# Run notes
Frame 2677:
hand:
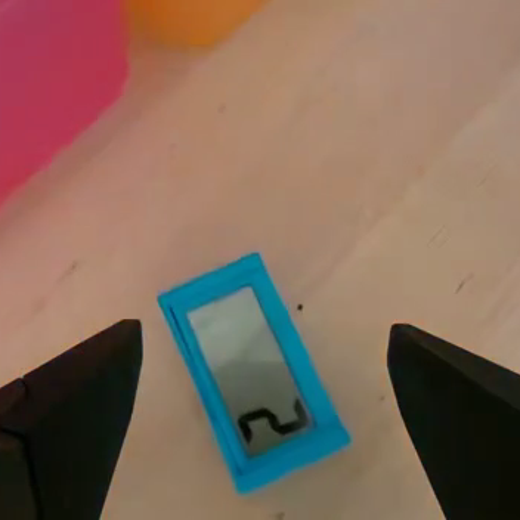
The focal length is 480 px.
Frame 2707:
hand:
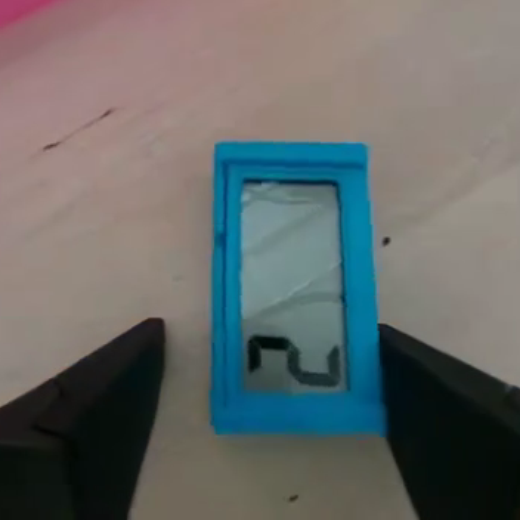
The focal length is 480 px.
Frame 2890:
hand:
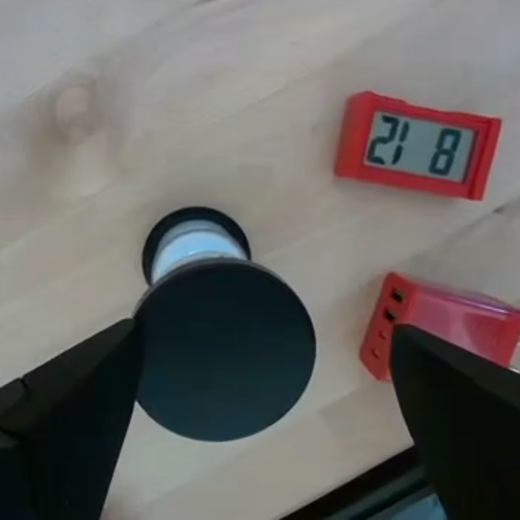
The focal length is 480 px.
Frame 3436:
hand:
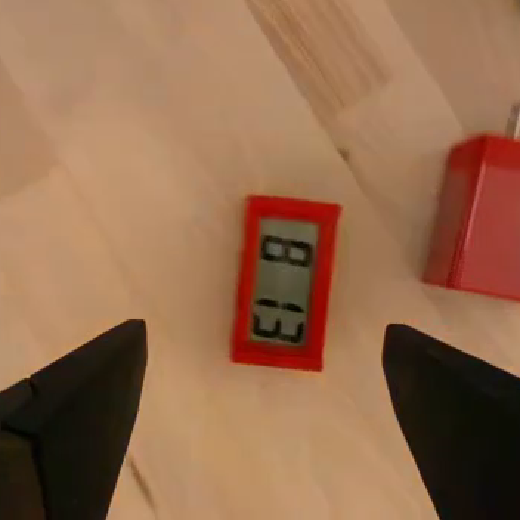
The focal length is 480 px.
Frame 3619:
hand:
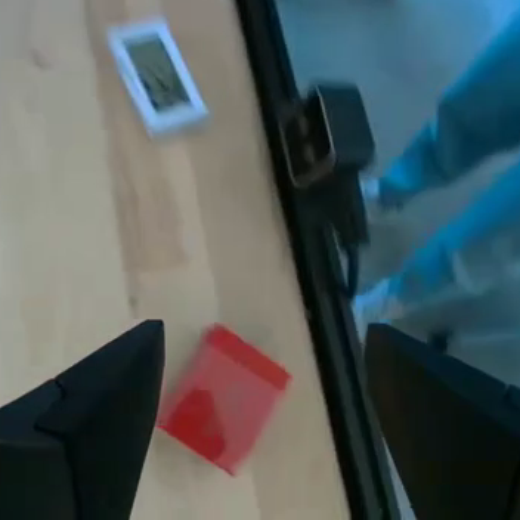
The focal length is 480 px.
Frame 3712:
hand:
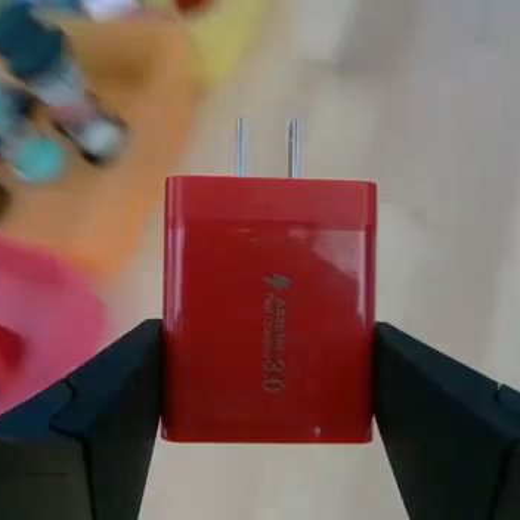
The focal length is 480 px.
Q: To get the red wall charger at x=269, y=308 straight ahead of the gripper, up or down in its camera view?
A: Up.
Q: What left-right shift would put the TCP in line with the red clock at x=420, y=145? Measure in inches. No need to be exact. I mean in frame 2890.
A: 3 in to the right.
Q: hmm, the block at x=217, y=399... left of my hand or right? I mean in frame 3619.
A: Left.
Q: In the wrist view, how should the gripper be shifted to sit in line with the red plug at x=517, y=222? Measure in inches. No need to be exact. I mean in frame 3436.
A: 4 in to the right, 0 in up.
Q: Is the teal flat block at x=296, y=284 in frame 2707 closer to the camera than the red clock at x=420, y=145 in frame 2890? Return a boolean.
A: True
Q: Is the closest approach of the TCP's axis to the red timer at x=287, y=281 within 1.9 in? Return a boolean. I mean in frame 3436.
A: True
